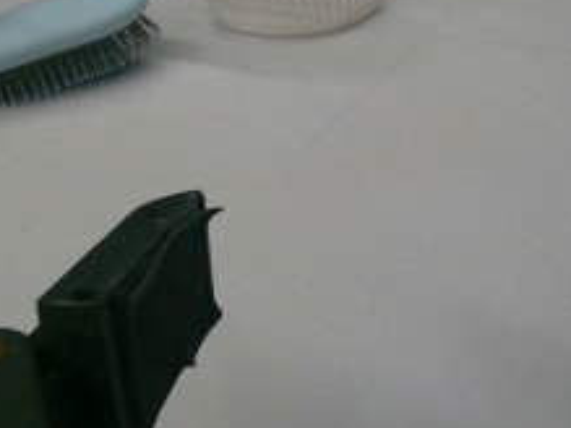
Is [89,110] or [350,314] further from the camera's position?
[89,110]

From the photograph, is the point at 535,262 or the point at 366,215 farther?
the point at 366,215

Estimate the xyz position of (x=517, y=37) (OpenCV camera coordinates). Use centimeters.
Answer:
(13.7, -10.4, 31.8)

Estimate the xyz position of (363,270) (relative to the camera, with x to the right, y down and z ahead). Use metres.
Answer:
(0.027, 0.019, 0.194)

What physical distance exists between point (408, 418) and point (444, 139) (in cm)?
13.8

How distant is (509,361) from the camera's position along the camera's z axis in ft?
0.505

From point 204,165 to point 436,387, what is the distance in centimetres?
15.2

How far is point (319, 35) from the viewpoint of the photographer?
36.4 cm

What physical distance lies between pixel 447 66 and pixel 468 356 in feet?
0.631

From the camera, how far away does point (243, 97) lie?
31.1 centimetres

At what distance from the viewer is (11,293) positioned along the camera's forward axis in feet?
0.715

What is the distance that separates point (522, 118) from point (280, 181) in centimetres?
11.5

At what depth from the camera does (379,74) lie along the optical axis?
1.009 feet

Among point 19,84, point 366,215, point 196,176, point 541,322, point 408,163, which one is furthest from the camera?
point 19,84

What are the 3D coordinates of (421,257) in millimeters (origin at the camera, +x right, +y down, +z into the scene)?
(47, 15, 193)

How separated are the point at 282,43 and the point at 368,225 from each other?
19.2 centimetres

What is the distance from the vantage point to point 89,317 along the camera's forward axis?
6.9cm

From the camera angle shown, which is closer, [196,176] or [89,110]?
[196,176]

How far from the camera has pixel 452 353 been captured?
0.525 ft

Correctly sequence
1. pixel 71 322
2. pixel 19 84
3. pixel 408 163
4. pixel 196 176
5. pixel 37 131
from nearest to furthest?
pixel 71 322, pixel 408 163, pixel 196 176, pixel 37 131, pixel 19 84

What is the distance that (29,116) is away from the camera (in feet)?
1.099

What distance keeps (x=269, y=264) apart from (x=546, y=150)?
126 millimetres

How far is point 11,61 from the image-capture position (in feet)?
1.102
